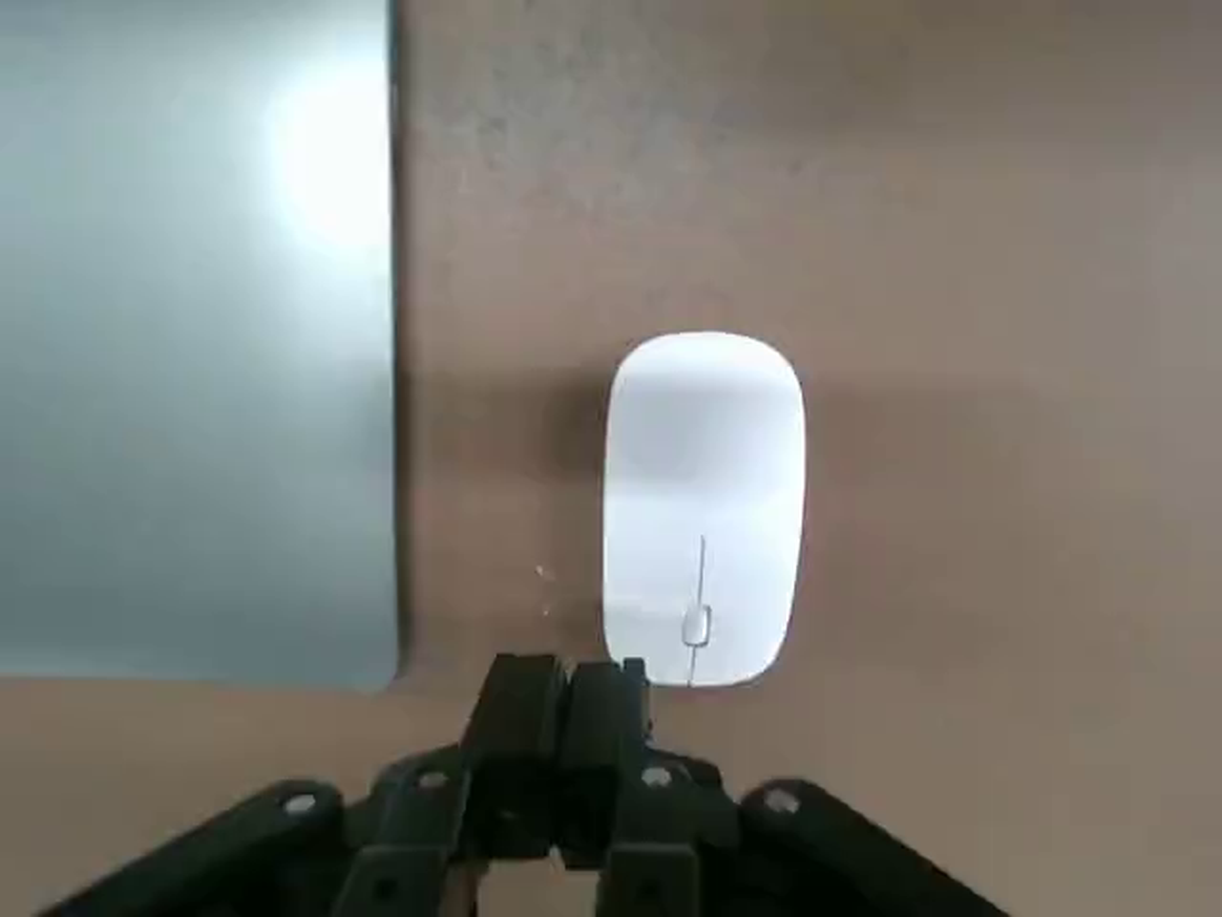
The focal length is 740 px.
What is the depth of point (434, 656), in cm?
24.3
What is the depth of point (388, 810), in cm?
9.2
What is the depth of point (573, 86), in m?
0.21
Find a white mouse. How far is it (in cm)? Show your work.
Position in the image: (707, 419)
Edge pixels: (704, 333), (704, 684)
Size in the image = 684 - 333 = 351 px
True size ≈ 11.0 cm
Depth = focal length * true size / size in the image = 740 * 11.0 / 351 = 23.2 cm
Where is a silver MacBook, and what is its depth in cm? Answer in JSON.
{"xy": [197, 285], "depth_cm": 20.8}
